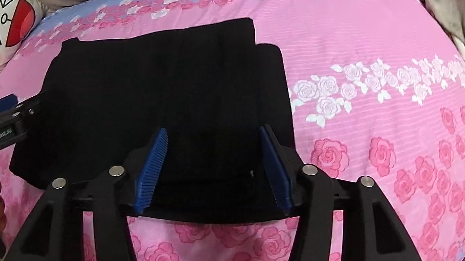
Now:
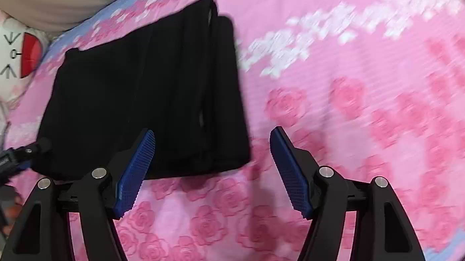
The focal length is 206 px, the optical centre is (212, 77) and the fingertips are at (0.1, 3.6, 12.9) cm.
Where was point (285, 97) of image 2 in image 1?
[329, 149]
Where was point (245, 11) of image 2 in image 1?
[287, 43]
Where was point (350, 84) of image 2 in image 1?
[384, 144]
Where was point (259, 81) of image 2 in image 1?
[305, 127]
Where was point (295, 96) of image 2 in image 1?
[338, 149]
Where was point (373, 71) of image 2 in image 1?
[401, 133]
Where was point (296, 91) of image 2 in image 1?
[339, 144]
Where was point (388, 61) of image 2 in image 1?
[412, 125]
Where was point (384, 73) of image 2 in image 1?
[408, 136]
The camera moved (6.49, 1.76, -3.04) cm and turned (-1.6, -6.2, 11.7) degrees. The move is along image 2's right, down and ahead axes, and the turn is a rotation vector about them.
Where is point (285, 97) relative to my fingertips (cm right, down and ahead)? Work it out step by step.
In image 1: (329, 149)
Lens distortion: too large to triangulate
Depth ≈ 16.8 cm
Right of the camera ≈ 6.2 cm
Down from the camera ≈ 1.8 cm
From the fingertips = (right, down, depth) - fingertips = (6.2, 1.8, 16.8) - (0.1, 3.6, 12.9) = (6.1, -1.8, 3.9) cm
Between the fingers? no
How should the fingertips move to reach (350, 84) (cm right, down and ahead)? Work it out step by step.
In image 1: (384, 144)
Lens distortion: too large to triangulate
Depth ≈ 14.6 cm
Right of the camera ≈ 11.6 cm
Down from the camera ≈ 0.7 cm
From the fingertips = (right, down, depth) - fingertips = (11.6, 0.7, 14.6) - (0.1, 3.6, 12.9) = (11.5, -2.9, 1.7) cm
Between the fingers? no
